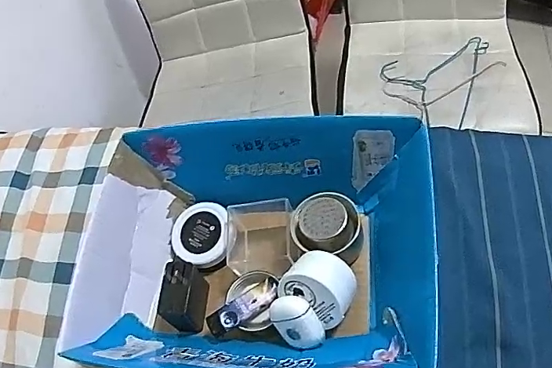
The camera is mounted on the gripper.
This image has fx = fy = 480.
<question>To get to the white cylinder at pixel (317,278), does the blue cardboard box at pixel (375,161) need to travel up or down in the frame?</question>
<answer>down</answer>
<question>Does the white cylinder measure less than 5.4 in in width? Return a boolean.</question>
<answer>True</answer>
